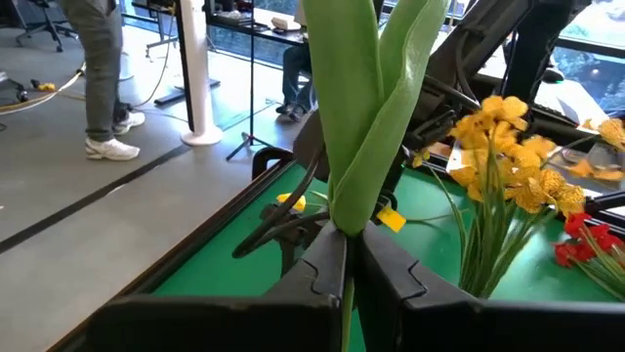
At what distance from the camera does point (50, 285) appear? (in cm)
approx. 130 centimetres

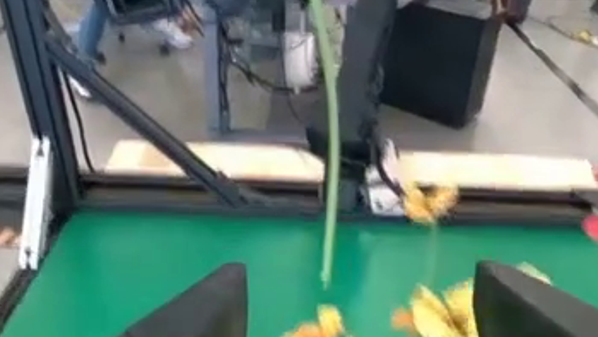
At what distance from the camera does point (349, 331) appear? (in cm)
approx. 57 centimetres

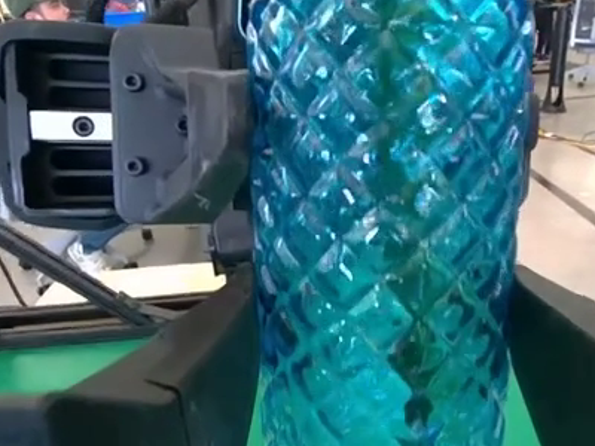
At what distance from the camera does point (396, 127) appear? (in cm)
approx. 8 centimetres

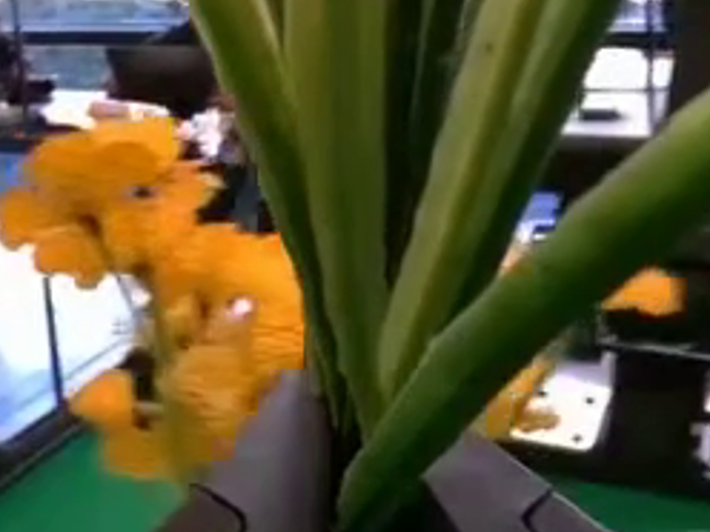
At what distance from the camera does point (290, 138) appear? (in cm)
approx. 8 centimetres

